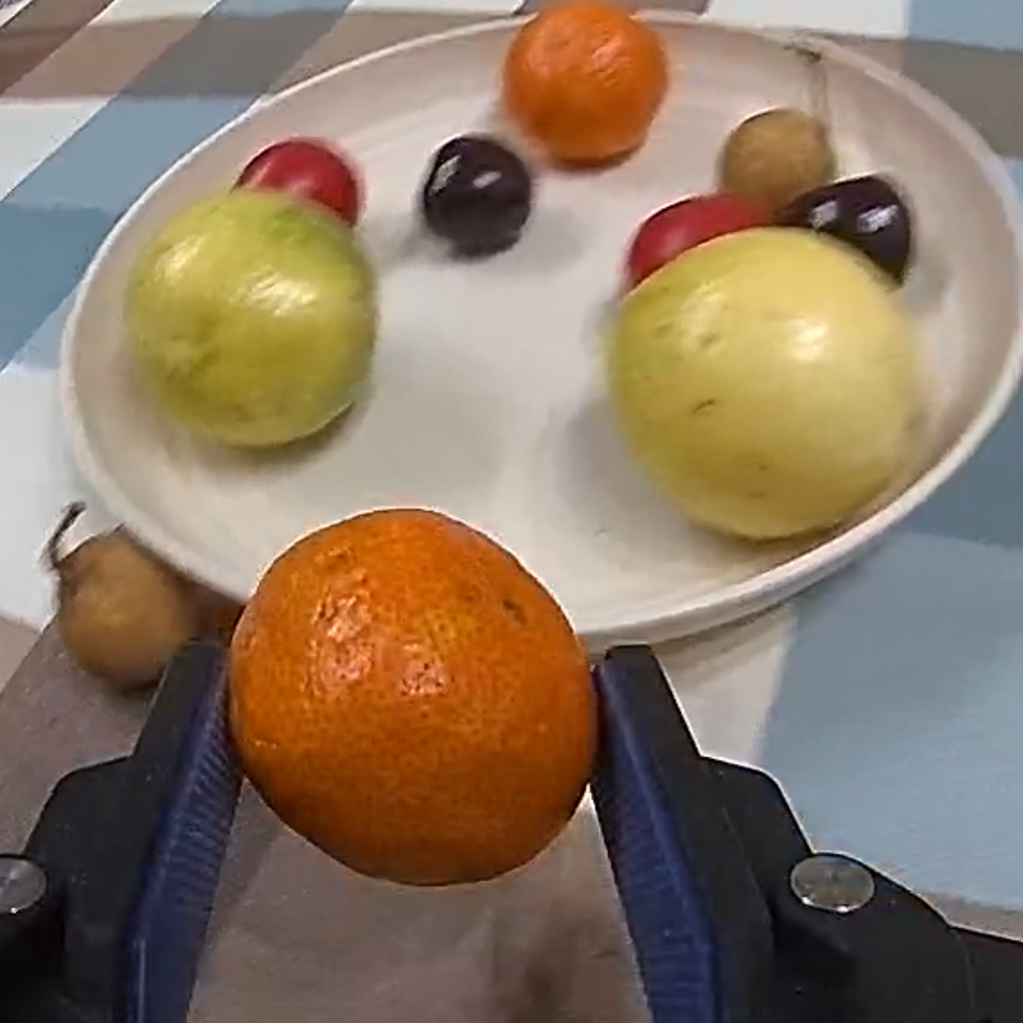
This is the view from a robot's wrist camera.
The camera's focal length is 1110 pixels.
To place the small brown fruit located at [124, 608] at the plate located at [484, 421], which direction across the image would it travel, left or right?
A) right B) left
A)
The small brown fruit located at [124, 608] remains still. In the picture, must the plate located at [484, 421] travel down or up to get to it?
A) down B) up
A)
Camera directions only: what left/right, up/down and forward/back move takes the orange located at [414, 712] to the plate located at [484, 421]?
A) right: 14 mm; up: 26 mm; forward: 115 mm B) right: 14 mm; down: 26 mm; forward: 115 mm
A)
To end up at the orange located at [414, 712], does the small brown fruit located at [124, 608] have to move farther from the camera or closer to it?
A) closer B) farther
A)
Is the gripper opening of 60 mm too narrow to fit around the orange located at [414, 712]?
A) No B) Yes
A)
